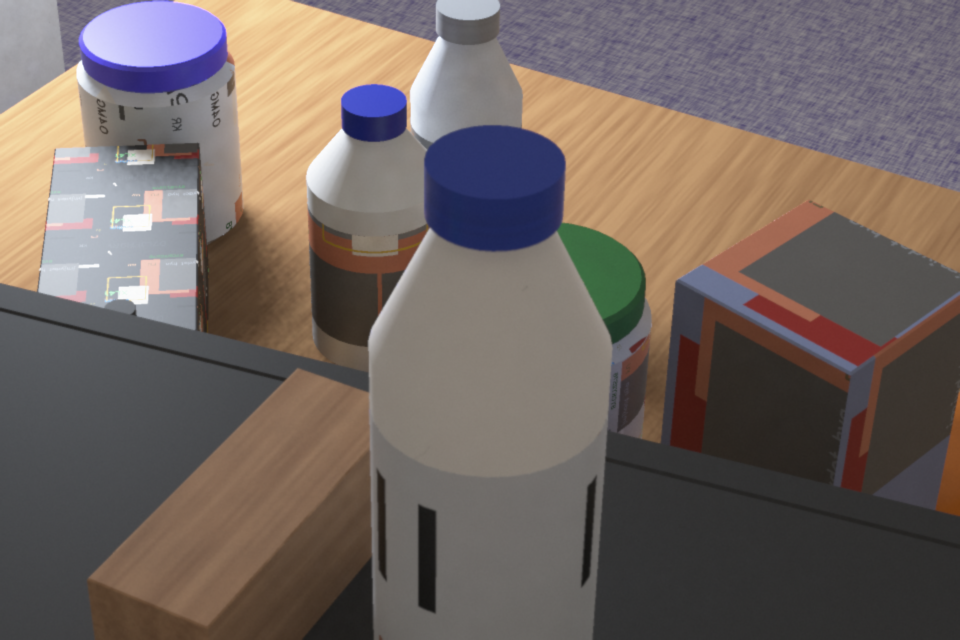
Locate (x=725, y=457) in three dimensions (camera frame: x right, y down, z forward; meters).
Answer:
(0.088, 0.049, 0.710)

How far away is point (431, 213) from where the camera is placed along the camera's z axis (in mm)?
419

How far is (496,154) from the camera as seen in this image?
0.42 meters

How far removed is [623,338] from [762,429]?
0.368 feet

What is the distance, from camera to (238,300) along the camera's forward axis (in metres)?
1.00

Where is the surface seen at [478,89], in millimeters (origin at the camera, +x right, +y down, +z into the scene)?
(-1, -108, 936)

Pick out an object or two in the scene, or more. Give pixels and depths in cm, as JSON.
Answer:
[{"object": "block", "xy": [252, 528], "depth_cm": 50.3}, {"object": "jar", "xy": [166, 93], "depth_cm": 97.8}]

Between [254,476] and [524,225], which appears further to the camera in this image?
[254,476]

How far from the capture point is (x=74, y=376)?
61.6 cm

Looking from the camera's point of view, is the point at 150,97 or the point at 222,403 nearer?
the point at 222,403

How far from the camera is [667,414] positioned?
0.72 m

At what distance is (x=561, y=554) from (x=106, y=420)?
195mm

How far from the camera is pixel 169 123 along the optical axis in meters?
0.98

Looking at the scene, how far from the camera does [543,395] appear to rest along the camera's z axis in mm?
428

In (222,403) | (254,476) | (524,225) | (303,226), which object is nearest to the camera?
(524,225)

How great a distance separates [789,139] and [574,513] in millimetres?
2332

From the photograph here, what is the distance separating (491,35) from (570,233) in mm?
149

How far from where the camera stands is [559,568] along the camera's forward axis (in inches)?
18.08
